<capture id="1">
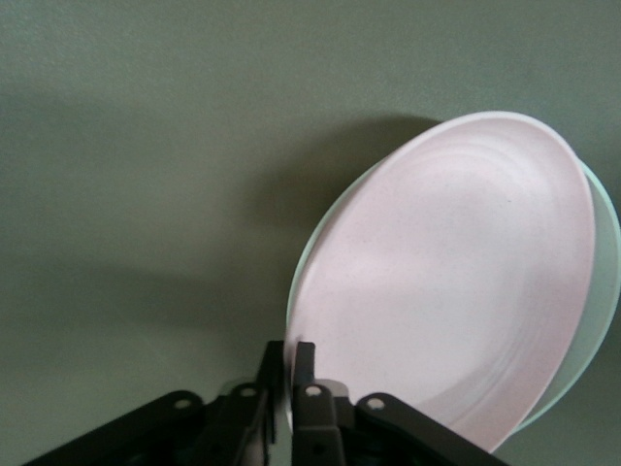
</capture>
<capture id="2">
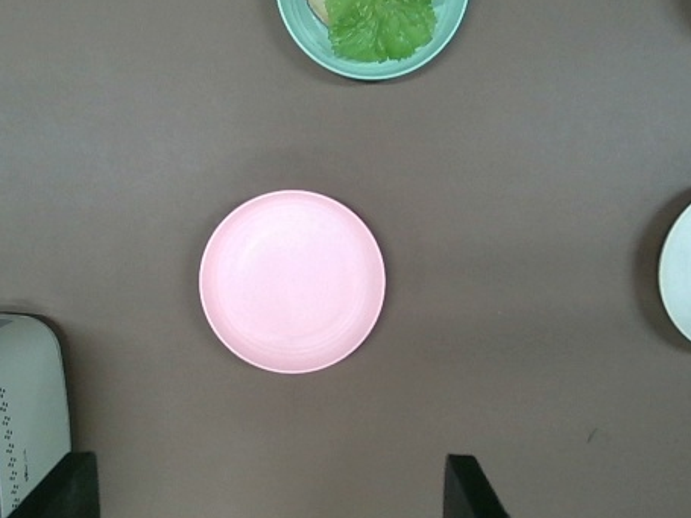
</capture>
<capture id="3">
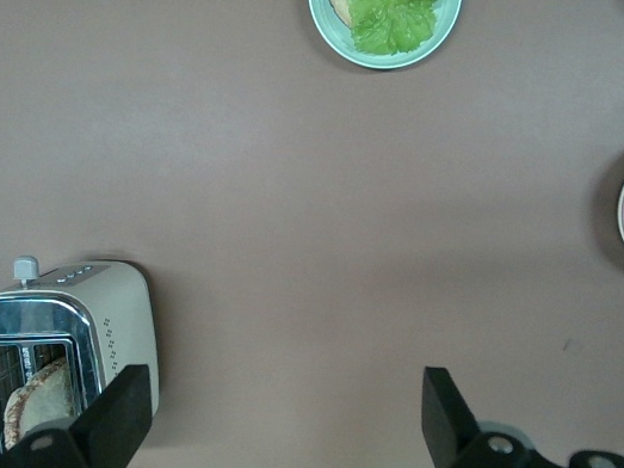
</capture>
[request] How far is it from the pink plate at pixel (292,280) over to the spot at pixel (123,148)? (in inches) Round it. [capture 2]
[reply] 9 inches
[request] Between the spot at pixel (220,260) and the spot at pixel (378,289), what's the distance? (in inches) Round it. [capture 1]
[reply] 3 inches
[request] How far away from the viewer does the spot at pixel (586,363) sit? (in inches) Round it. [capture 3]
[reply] 27 inches
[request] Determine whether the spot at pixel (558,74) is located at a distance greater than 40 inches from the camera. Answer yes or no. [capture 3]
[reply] no
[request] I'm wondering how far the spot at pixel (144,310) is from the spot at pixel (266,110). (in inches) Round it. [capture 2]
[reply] 10 inches
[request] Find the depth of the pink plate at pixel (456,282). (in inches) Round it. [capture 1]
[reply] 8 inches
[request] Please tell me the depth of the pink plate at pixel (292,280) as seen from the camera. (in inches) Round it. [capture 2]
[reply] 26 inches
